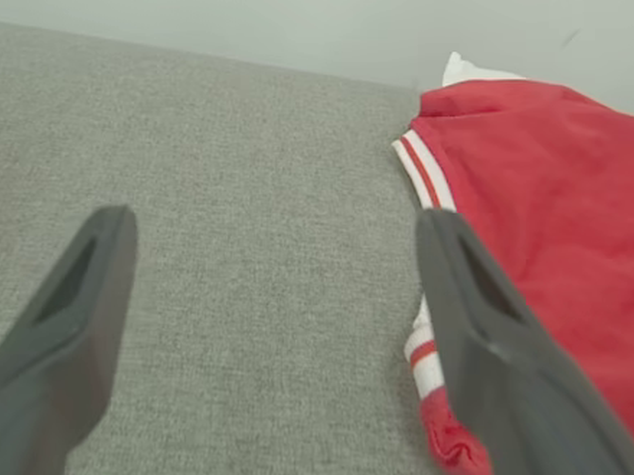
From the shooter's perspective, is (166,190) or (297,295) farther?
(166,190)

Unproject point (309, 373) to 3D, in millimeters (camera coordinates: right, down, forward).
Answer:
(-3, 43, 225)

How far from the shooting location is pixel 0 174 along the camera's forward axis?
27.1 centimetres

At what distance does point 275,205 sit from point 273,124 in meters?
0.073

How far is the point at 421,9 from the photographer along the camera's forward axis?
1.933ft

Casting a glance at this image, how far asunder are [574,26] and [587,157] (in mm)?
331

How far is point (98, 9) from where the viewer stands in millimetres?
565

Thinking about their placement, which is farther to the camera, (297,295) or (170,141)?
(170,141)

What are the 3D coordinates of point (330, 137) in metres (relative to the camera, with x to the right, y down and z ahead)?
(0.006, -0.051, 0.350)

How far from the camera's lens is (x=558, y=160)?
0.319 metres

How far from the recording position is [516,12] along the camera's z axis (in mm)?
596

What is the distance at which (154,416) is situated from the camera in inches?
7.91

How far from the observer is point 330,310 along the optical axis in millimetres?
247

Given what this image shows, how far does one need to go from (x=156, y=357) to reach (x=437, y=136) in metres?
0.179

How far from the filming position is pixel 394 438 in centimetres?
21.3

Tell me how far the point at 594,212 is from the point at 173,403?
20.2 cm

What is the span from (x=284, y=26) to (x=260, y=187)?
1.080ft

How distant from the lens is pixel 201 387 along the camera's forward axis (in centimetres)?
21.2

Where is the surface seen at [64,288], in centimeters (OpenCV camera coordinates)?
(-3.3, 0.7, 8.8)
